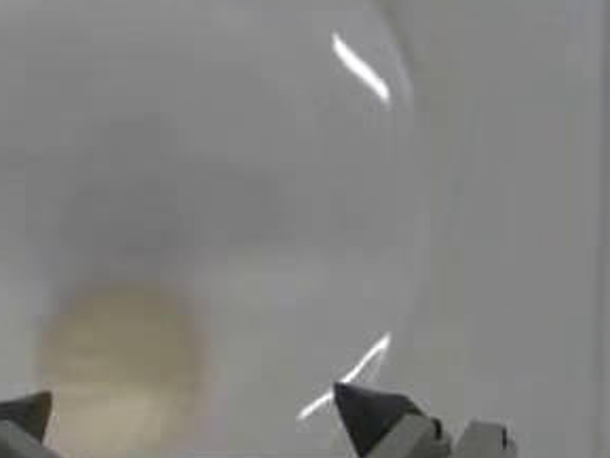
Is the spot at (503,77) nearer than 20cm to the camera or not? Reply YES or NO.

NO

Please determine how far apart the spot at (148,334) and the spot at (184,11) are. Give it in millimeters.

~155mm

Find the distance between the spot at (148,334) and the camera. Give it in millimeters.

~329mm

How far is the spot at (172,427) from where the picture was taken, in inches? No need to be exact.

~13in

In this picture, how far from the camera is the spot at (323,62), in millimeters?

~360mm

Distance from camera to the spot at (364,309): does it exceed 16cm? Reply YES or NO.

YES

